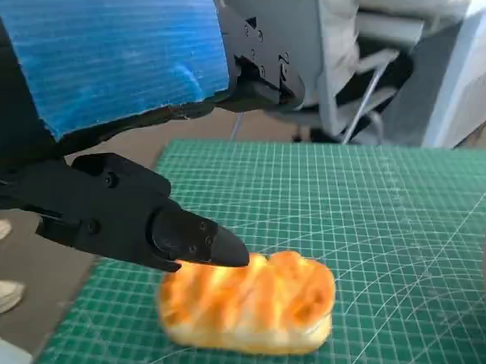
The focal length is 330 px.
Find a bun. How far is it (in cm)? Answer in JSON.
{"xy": [266, 307], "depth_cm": 17.3}
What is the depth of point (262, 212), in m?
0.313
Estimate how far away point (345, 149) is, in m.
0.393
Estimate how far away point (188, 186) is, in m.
0.348
